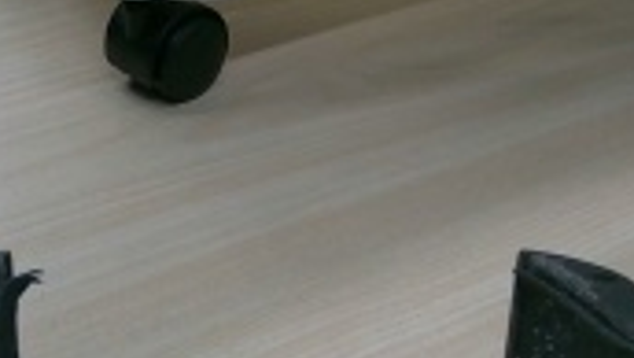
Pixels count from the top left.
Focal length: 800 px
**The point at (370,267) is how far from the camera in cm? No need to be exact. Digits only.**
23

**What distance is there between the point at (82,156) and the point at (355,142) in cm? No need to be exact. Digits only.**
9

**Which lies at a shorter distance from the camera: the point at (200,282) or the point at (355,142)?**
point at (200,282)

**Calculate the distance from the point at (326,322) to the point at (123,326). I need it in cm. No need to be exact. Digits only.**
5

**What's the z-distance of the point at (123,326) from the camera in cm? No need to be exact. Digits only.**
20

